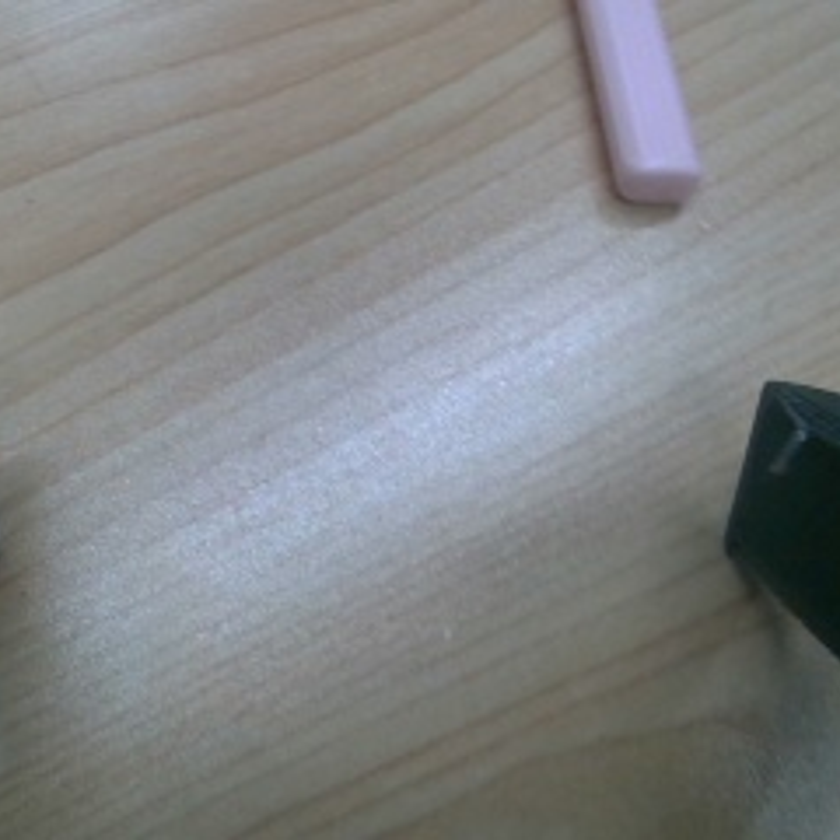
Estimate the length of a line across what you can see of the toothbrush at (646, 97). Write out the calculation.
Physical size ≈ 1.3 cm
Opposite edges: (595, 109), (680, 90)
Size in pixels = √((680 − 595)² + (109 − 90)²) = 87 px
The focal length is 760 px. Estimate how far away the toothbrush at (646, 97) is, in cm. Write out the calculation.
Depth = focal length × physical size / size in pixels = 760 × 1.3 / 87 = 11.4 cm
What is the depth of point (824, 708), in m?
0.092
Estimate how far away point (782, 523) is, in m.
0.079
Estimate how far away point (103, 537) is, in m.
0.099
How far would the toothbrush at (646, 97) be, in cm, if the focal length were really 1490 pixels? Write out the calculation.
Depth = focal length × physical size / size in pixels = 1490 × 1.3 / 87 = 22.3 cm
